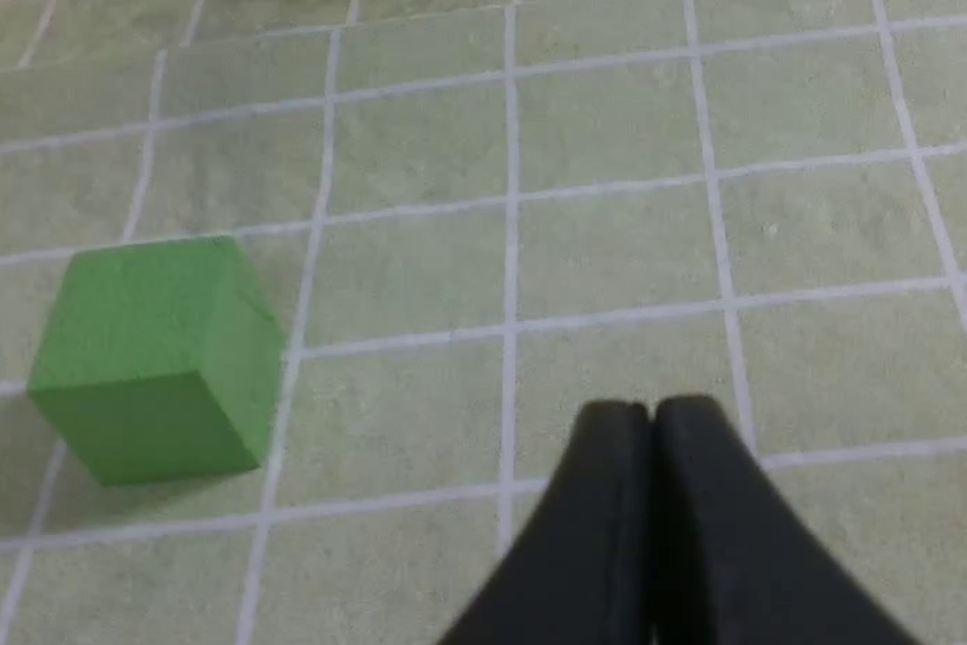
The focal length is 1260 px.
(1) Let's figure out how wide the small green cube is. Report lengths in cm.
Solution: 5.2
